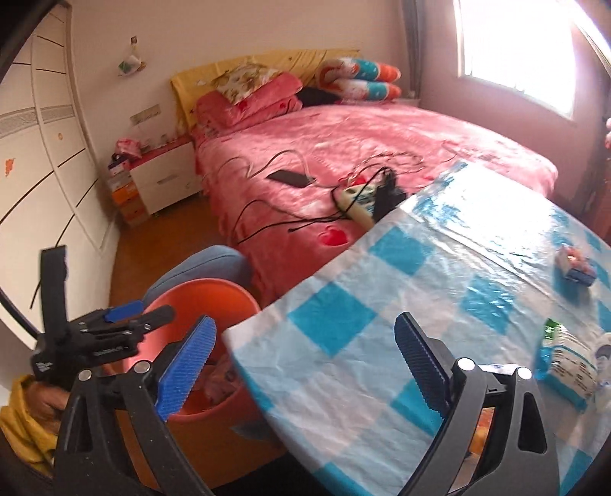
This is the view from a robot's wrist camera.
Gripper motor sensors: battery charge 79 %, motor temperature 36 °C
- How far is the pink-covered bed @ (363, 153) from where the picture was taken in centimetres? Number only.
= 75.2
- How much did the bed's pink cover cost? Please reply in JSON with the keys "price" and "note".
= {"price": null, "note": "The photo doesn't show what the cover cost, so I can't tell."}
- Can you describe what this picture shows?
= It shows a bedroom with a pink-covered bed with cables on it, a table under a blue-and-white checked cloth with a few packets on it, an orange bin, and black grippers in the foreground.
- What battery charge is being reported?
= The reported battery charge is 79 %.
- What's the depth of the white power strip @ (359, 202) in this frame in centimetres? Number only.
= 44.7
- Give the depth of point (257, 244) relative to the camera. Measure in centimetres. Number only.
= 50.8
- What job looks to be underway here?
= Possibly clearing rubbish off the table
